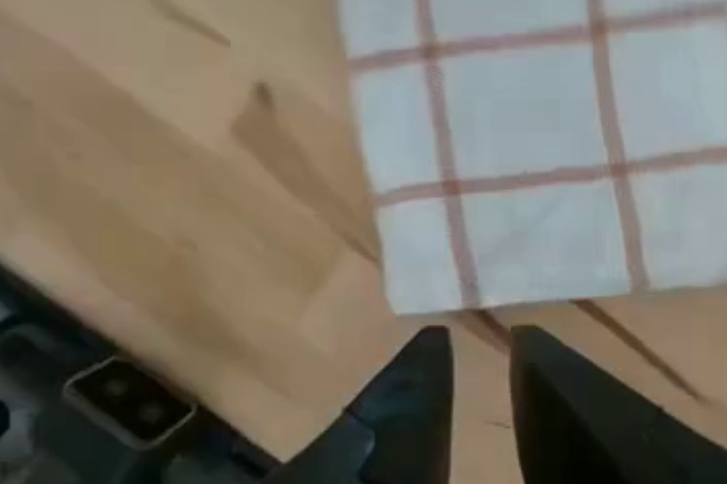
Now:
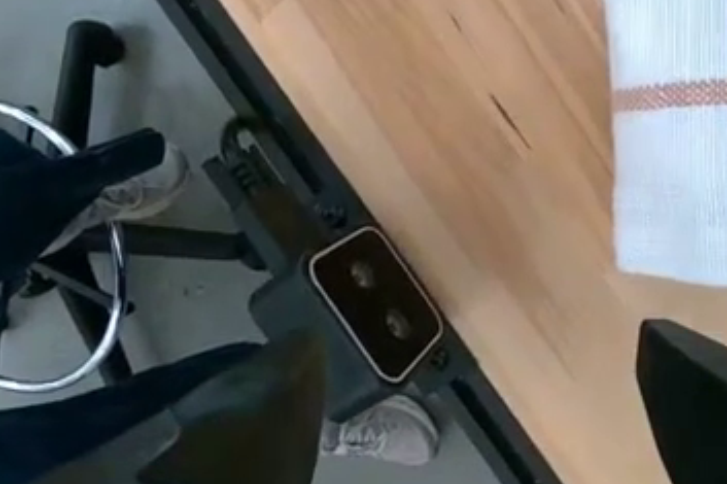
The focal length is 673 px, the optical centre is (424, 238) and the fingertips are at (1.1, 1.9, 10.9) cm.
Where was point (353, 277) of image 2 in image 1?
[109, 391]
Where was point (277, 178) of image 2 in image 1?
[42, 350]
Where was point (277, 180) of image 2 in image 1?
[42, 351]
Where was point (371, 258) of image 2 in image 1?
[123, 376]
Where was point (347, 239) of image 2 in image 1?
[97, 368]
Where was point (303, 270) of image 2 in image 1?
[61, 394]
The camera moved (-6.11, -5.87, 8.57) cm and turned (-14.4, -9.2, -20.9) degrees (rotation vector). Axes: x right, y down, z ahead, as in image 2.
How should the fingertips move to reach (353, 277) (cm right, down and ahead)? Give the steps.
Same point in image 1: (109, 391)
Lens distortion: small
With the camera's turn undone = (109, 391) rotated by (14.4, 9.2, 20.9) degrees = (231, 124)
Parallax in y = 124 - 277 = -153 px
Pixels from centre = 124 - 238 = -114 px
Depth = (focal length * move down - pixels from centre * move ahead) / parallax = (673 * (-5.87) - (-114) * 8.57) / (-153) = (-3950.51 - (-976.98)) / (-153) = -2973.53 / (-153) = 19.4 cm
Right of the camera = (x - centre x) * depth / focal length = (353 - 424) * 19.4 / 673 = -2.0 cm
Down from the camera = (y - centre y) * depth / focal length = (277 - 238) * 19.4 / 673 = 1.1 cm
Offset = (right, down, depth) - fingertips = (-2.0, 1.1, 19.4) - (1.1, 1.9, 10.9) = (-3.1, -0.8, 8.5) cm
Between the fingers? no
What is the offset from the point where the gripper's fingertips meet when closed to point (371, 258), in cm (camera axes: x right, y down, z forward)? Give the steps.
Same point in image 1: (123, 376)
Lens distortion: small
With the camera's turn undone = (123, 376) rotated by (14.4, 9.2, 20.9) degrees = (246, 115)
Parallax in y = 115 - 258 = -143 px
Pixels from centre = 115 - 238 = -123 px
Depth = (focal length * move down - pixels from centre * move ahead) / parallax = (673 * (-5.87) - (-123) * 8.57) / (-143) = (-3950.51 - (-1054.11)) / (-143) = -2896.4 / (-143) = 20.3 cm
Right of the camera = (x - centre x) * depth / focal length = (371 - 424) * 20.3 / 673 = -1.6 cm
Down from the camera = (y - centre y) * depth / focal length = (258 - 238) * 20.3 / 673 = 0.6 cm
Offset = (right, down, depth) - fingertips = (-1.6, 0.6, 20.3) - (1.1, 1.9, 10.9) = (-2.7, -1.3, 9.4) cm
Between the fingers? no
